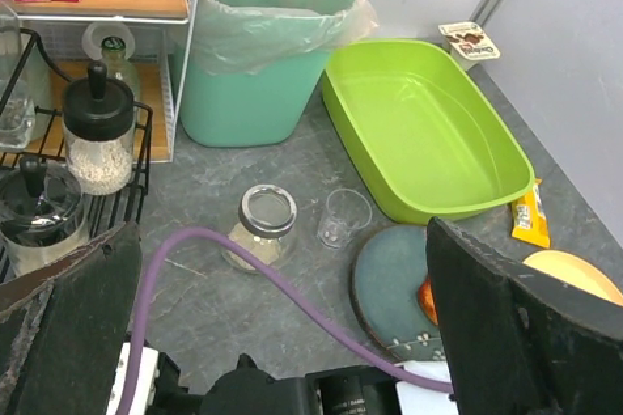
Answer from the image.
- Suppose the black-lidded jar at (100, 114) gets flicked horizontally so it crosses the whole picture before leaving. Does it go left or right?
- right
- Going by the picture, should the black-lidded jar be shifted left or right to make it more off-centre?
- left
